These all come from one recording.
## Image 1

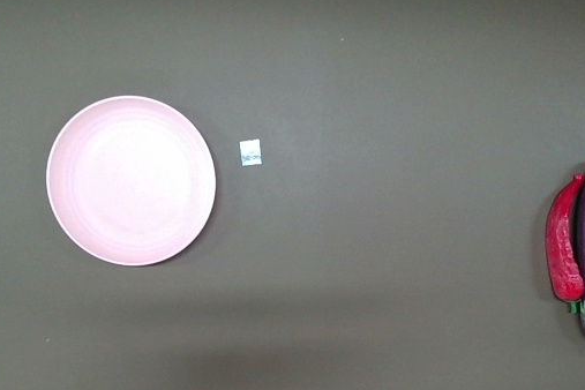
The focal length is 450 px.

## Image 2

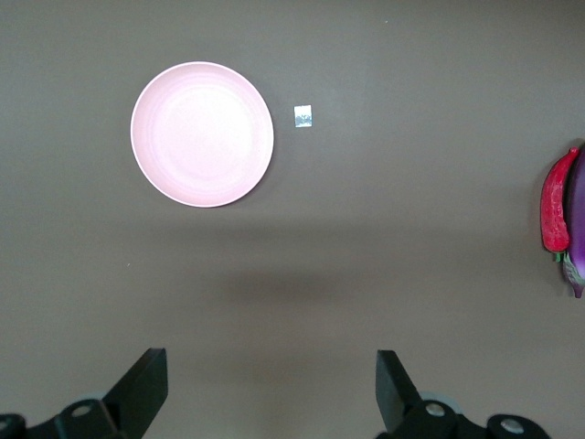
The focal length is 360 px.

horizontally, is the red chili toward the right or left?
Right.

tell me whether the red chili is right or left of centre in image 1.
Right.

